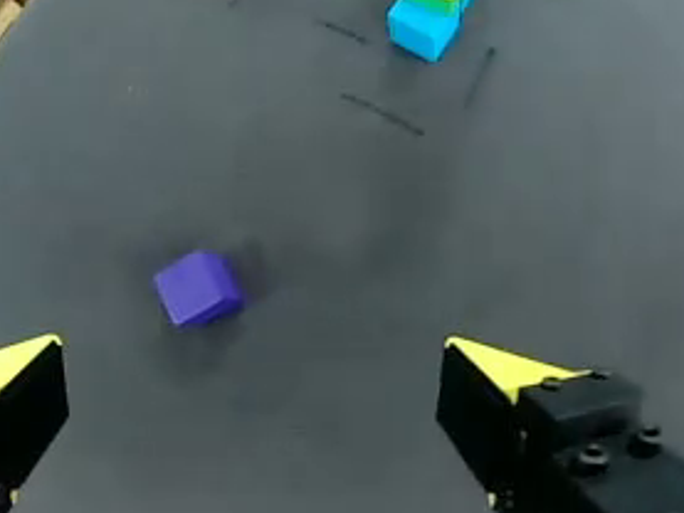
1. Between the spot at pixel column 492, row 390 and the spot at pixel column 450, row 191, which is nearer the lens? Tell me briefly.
The closer one is the spot at pixel column 492, row 390.
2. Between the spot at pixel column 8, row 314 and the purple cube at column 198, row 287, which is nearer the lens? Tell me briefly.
The closer one is the purple cube at column 198, row 287.
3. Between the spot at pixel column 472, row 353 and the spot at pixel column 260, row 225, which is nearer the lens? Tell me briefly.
The closer one is the spot at pixel column 472, row 353.
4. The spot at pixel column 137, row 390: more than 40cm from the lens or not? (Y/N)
N
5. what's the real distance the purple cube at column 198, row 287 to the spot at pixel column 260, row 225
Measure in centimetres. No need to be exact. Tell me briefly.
Estimated: 5cm.
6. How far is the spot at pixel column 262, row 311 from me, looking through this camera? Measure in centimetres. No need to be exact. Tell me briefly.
Looks like 28cm.
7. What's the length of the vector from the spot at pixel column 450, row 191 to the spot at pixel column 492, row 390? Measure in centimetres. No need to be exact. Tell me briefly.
Best guess: 20cm.
